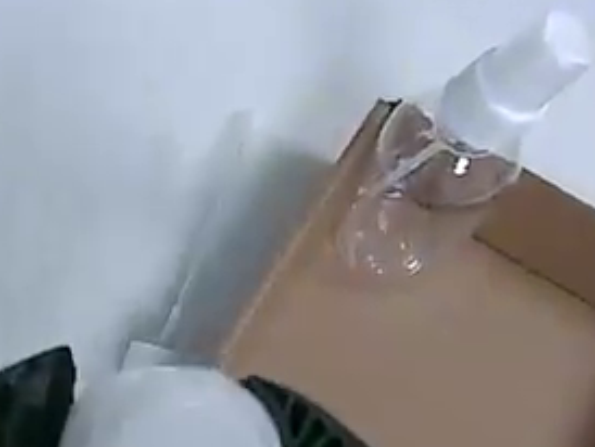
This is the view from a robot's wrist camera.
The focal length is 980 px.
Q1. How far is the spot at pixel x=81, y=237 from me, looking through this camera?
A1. 14.2 inches.

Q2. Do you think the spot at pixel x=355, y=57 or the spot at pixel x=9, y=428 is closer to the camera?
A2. The spot at pixel x=9, y=428.

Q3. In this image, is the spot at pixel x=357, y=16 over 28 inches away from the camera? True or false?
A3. False.

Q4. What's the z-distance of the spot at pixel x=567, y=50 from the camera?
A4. 8.5 inches.

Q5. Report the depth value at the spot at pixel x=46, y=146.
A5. 14.7 inches.

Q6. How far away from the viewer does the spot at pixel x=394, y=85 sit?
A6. 15.7 inches.

